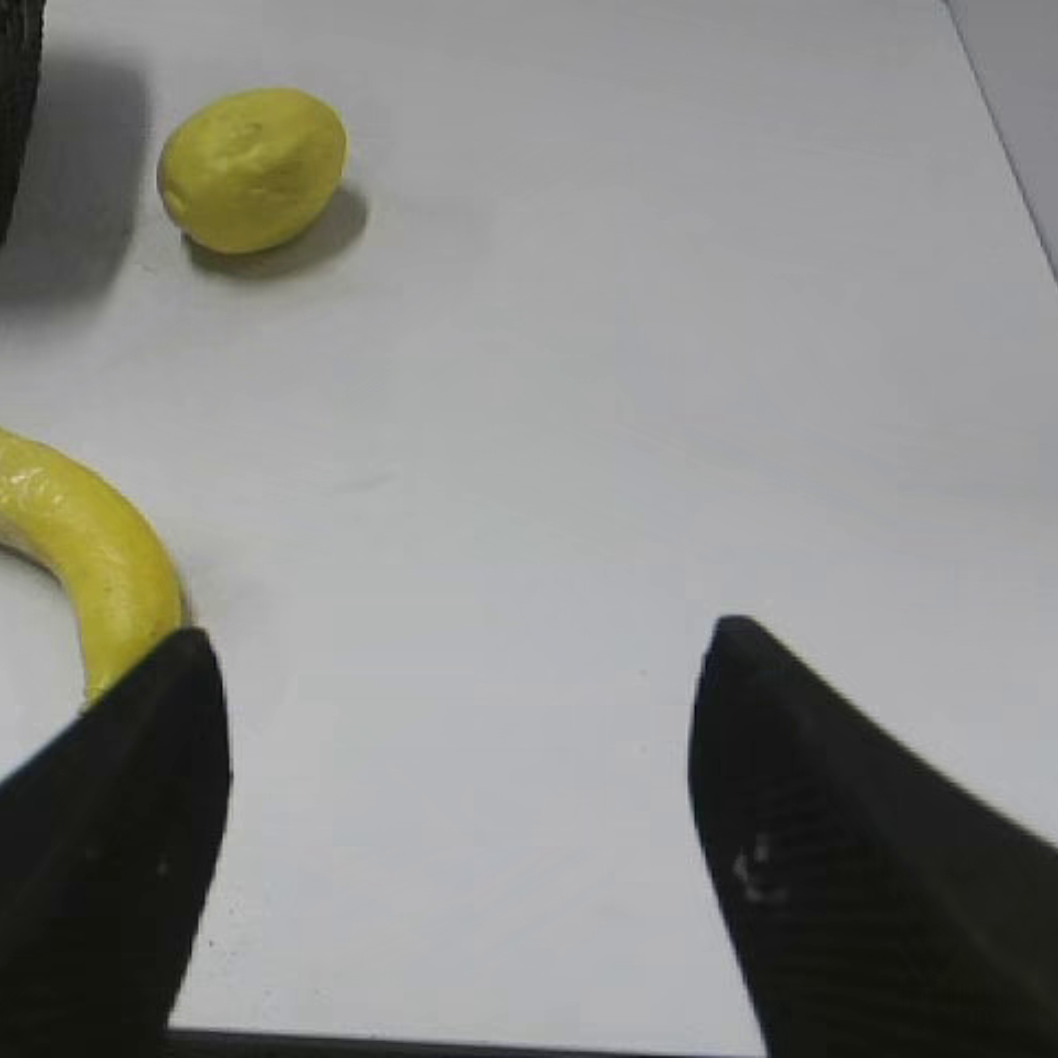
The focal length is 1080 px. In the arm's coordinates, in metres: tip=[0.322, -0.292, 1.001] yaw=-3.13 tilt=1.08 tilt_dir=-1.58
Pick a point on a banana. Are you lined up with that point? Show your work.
Banana: pixel (9, 519)
Going straight down, the gripper lands: below the image
Offset right in the image ≈ -0.145 m
Offset up in the image ≈ 0.168 m
Image right, in the arm's axes = (cos(yaw), sin(yaw)) = (cos(-3.13), sin(-3.13)) = (-1.000, -0.012)
Image up, in the arm's axes = (-sin(yaw), cos(yaw)) = (0.012, -1.000)
Move = offset right × image right + offset up × image up = -0.145 × (-1.000, -0.012) + 0.168 × (0.012, -1.000) = (0.147, -0.166) m
Target = tip + move = (0.322, -0.292) + (0.147, -0.166) = (0.469, -0.458) m
Distance to move = √(0.147² + (-0.166)²) = 0.222 m
Lined up (within 0.02 m)? 0.222 ≥ 0.02, so no
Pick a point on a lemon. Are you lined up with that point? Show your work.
Lemon: pixel (254, 166)
Going straight down, the gripper lands: below the image
Offset right in the image ≈ -0.079 m
Offset up in the image ≈ 0.345 m
Image right, in the arm's axes = (cos(yaw), sin(yaw)) = (cos(-3.13), sin(-3.13)) = (-1.000, -0.012)
Image up, in the arm's axes = (-sin(yaw), cos(yaw)) = (0.012, -1.000)
Move = offset right × image right + offset up × image up = -0.079 × (-1.000, -0.012) + 0.345 × (0.012, -1.000) = (0.083, -0.344) m
Target = tip + move = (0.322, -0.292) + (0.083, -0.344) = (0.405, -0.636) m
Distance to move = √(0.083² + (-0.344)²) = 0.354 m
Lined up (within 0.02 m)? 0.354 ≥ 0.02, so no
